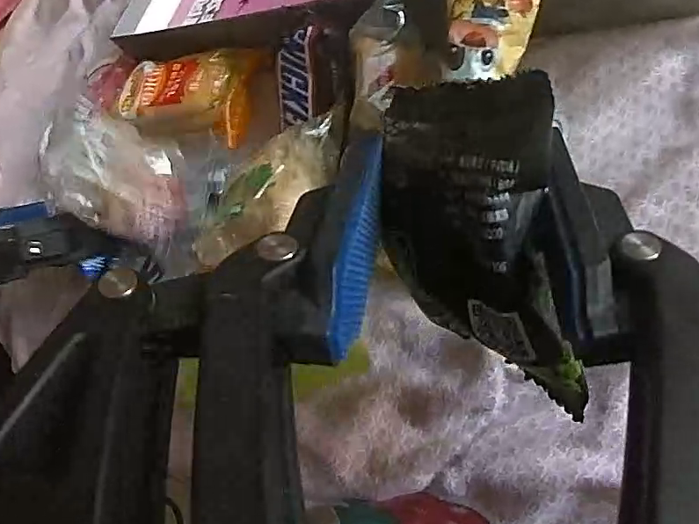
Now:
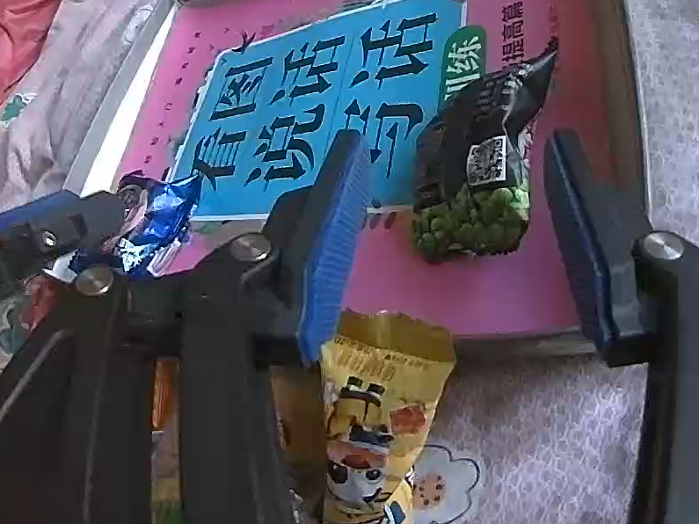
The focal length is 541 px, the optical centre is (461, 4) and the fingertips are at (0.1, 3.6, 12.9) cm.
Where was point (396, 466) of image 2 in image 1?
[507, 50]
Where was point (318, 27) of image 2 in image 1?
out of view
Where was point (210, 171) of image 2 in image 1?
out of view
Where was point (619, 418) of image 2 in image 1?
[682, 75]
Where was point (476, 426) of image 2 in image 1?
[558, 87]
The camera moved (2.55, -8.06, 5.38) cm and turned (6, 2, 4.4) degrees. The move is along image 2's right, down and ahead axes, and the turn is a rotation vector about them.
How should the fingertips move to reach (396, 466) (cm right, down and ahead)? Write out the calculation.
Same point in image 1: (507, 50)
Lens distortion: too large to triangulate
Depth by eye ≈ 9.1 cm
Right of the camera ≈ -1.5 cm
Down from the camera ≈ 10.8 cm
From the fingertips = (right, down, depth) − fingertips = (-1.5, 10.8, 9.1) − (0.1, 3.6, 12.9) = (-1.6, 7.2, -3.8) cm
Is that point where the fingertips would close? no
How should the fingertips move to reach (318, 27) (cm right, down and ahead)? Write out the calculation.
Same point in image 1: out of view, so can't triangulate
Depth by eye ≈ 28.3 cm
Right of the camera = (x − centre x) × depth ÷ focal length = (318 − 461) × 28.3 ÷ 541 = -7.5 cm
Down from the camera = (y − centre y) × depth ÷ focal length = (27 − 4) × 28.3 ÷ 541 = 1.2 cm
From the fingertips = (right, down, depth) − fingertips = (-7.5, 1.2, 28.3) − (0.1, 3.6, 12.9) = (-7.6, -2.4, 15.4) cm
Is that point where the fingertips would close? no
